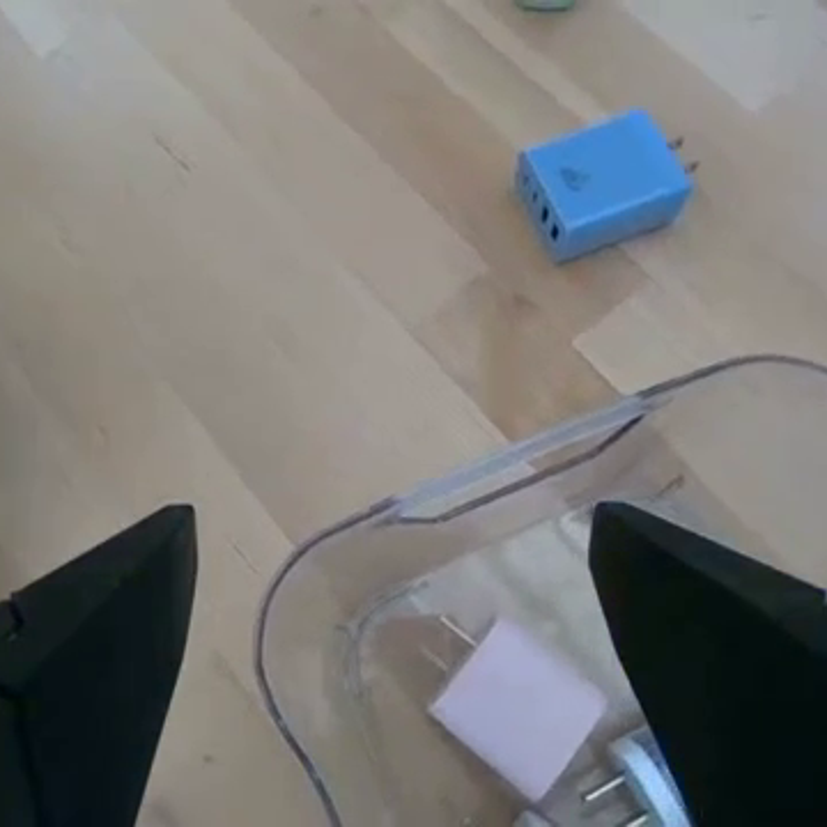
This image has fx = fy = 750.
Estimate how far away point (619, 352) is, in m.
0.31
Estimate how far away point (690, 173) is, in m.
0.33
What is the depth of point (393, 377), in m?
0.31
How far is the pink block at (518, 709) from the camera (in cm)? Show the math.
True size ≈ 4.2 cm
Edges: (481, 758), (560, 656)
Size in pixels = √((560 - 481)² + (758 - 656)²) = 129 px
Distance = focal length × true size / size in pixels = 750 × 4.2 / 129 = 24.4 cm
